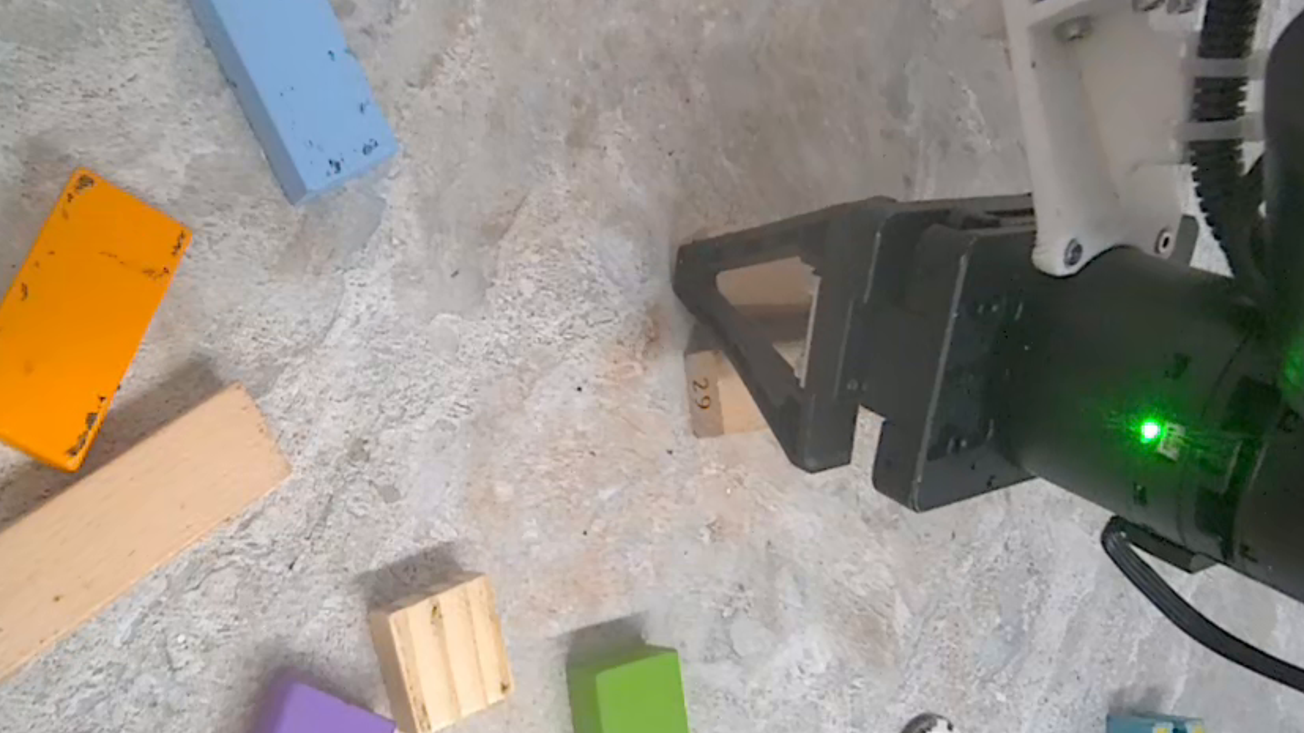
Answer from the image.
gripper aperture needed for the grooved cube (centimeters)? Leave out the unit. Answer: 3.1
I'd like the real length of the orange bar at pixel x=70, y=319, please. Give it in centimeters. Leave out the unit. Answer: 5.8
Depth reading at the orange bar at pixel x=70, y=319 (centimeters)? Leave out the unit. Answer: 23.3
Checking: how far is the light blue bar at pixel x=290, y=59 from my camera right now (centimeters)? Leave out the unit. Answer: 26.5
